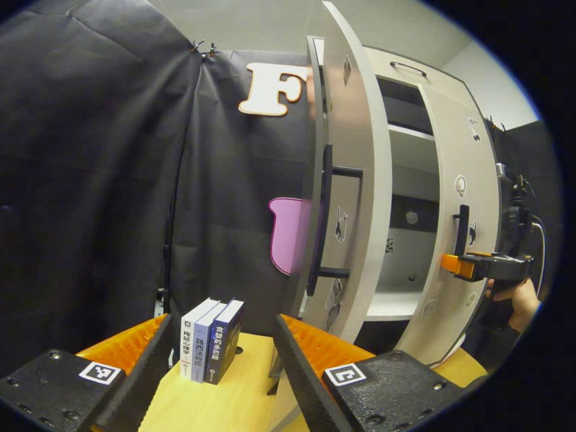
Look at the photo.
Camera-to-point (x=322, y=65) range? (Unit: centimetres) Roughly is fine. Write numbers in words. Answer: forty centimetres
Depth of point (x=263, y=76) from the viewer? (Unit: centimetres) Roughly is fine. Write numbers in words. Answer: seventy-two centimetres
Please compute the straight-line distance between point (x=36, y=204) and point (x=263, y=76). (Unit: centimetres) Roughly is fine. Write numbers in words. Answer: eighty-seven centimetres
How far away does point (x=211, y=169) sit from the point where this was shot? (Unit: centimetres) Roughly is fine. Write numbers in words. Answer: seventy-two centimetres
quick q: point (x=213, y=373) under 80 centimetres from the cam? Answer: yes
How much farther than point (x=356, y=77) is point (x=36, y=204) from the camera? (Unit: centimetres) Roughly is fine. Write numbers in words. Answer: five centimetres
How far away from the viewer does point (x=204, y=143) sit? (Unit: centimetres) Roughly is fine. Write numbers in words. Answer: seventy centimetres
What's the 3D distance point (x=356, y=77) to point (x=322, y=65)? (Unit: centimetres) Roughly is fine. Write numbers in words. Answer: thirty-three centimetres
